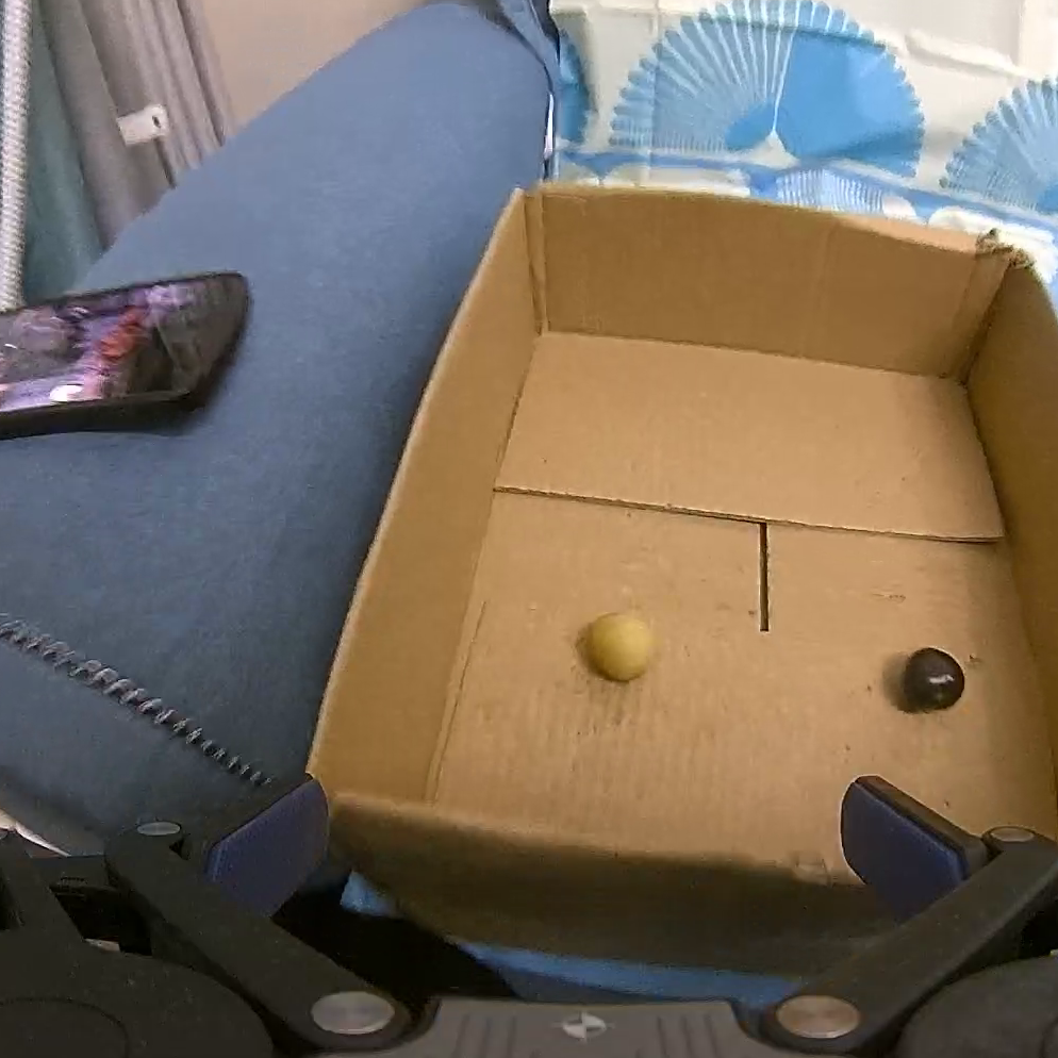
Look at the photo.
1. Sweeping your gaze from the left side of the picture, which of the phone @ (x=112, y=358) or the dark fruit @ (x=933, y=679) would you notice earlier?
The phone.
2. Which way, left or right, would the yellow-green fruit @ (x=621, y=641) travel in the picture if someone kicked it straight at the phone @ (x=112, y=358)?
Left.
3. Told to pick the object farther right in the photo, which should the robot choose: the yellow-green fruit @ (x=621, y=641) or the dark fruit @ (x=933, y=679)?
The dark fruit.
